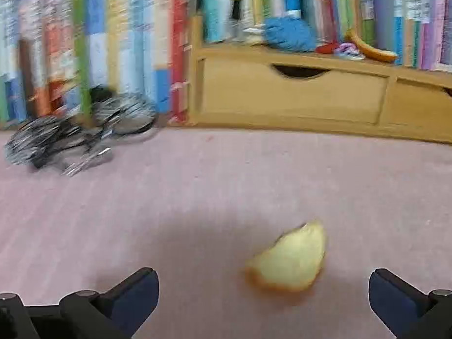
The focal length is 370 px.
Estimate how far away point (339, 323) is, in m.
0.207
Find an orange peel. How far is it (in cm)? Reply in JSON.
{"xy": [288, 258], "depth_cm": 23.3}
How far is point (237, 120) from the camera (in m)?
0.442
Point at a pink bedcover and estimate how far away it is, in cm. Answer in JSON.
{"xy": [23, 228], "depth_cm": 23.9}
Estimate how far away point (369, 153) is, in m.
0.405
